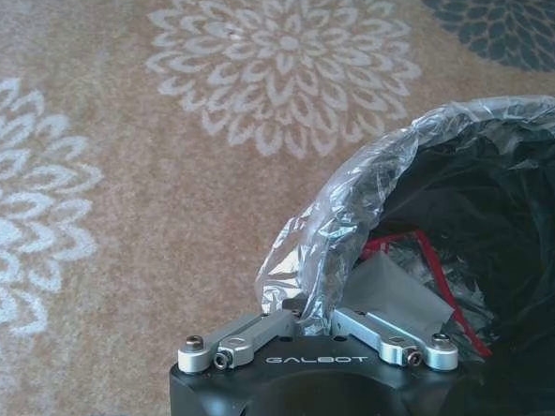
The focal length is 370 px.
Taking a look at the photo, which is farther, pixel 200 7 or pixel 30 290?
pixel 200 7

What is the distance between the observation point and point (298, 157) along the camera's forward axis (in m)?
0.55

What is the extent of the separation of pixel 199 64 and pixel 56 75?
0.21 meters

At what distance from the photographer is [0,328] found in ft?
1.37

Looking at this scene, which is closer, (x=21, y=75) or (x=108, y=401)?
(x=108, y=401)

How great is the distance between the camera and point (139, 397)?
40.6 centimetres

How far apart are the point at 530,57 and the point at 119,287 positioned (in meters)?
0.80

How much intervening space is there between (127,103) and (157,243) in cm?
22.3

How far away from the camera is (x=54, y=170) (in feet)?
1.63

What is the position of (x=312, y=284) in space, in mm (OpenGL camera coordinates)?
(16, -36, -172)

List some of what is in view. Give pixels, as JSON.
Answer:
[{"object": "crumpled white wrapper", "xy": [392, 291]}]

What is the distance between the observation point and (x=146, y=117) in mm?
544

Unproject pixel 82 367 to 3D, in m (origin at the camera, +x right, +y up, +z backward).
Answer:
(-0.219, -0.180, -0.411)

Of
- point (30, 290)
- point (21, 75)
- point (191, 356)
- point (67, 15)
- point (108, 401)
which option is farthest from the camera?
point (67, 15)

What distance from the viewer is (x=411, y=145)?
6.95 inches

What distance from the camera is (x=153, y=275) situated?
0.46 m

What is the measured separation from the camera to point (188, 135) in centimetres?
54.1

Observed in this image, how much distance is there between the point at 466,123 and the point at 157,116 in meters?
0.46
